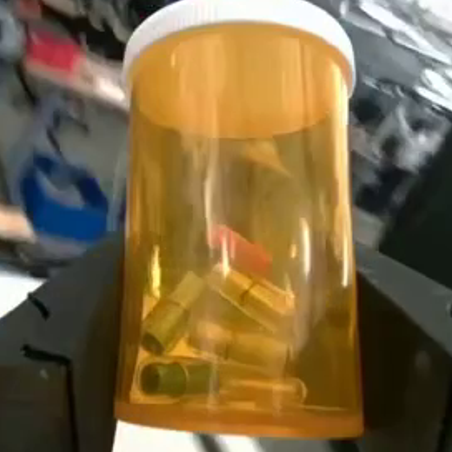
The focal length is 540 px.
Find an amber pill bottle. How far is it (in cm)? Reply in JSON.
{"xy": [236, 215], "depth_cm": 8.0}
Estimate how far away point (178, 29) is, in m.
0.089
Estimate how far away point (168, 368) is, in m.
0.075
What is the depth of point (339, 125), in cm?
8.9
